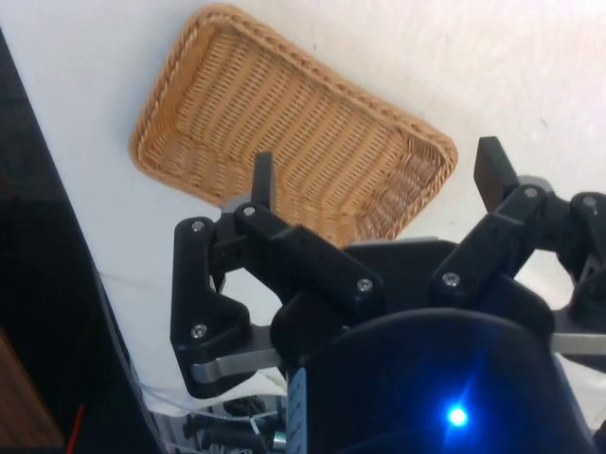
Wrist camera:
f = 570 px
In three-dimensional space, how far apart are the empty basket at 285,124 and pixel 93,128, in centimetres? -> ~20.8 centimeters
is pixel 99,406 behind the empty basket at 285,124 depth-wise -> Yes
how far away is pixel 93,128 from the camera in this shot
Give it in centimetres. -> ~62.2 centimeters
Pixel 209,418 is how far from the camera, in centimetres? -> ~100.1 centimeters
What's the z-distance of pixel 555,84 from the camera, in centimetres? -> ~58.9 centimeters
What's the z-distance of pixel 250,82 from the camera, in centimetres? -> ~57.0 centimeters
